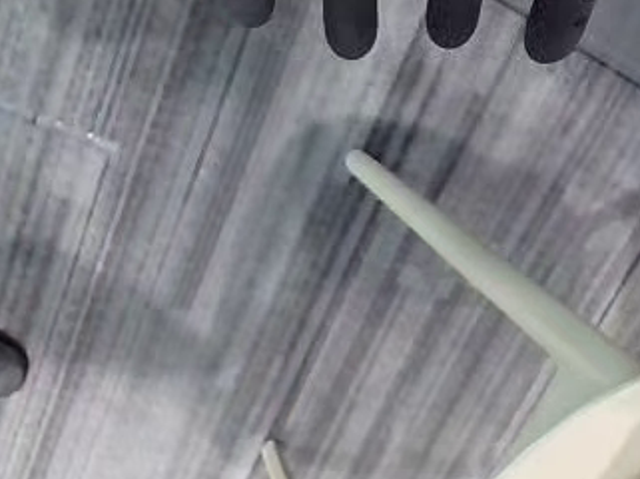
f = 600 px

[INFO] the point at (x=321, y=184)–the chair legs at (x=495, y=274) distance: 12.3 inches.
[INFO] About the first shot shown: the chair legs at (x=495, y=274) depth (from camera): 15.0 inches.
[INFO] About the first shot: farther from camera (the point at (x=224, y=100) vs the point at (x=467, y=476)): The point at (x=467, y=476).
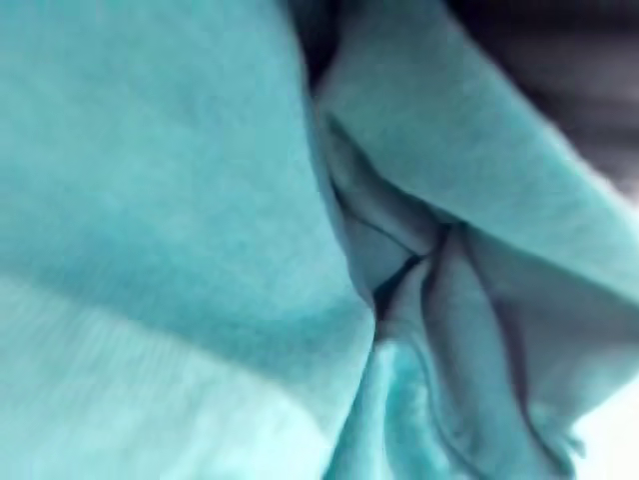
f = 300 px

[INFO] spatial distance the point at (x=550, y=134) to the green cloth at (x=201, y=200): 3.3 inches.
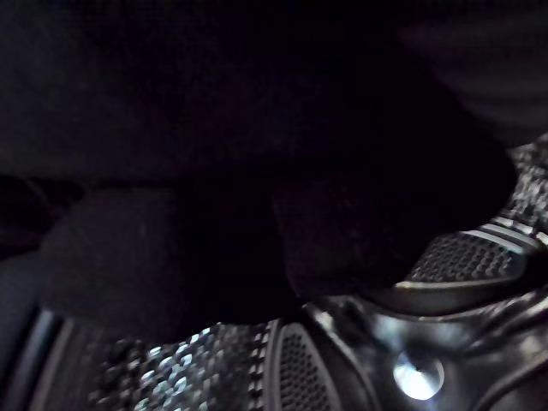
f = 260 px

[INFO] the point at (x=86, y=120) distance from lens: 2.6 inches.
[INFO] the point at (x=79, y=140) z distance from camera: 2.6 inches.
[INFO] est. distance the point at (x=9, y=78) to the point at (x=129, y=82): 1.4 inches.
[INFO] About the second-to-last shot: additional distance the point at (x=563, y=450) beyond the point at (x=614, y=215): 0.9 inches.
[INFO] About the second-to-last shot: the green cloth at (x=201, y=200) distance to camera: 2.7 inches.
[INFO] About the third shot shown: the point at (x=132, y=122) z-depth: 2.7 inches.
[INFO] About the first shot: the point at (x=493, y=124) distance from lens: 26.6 inches.
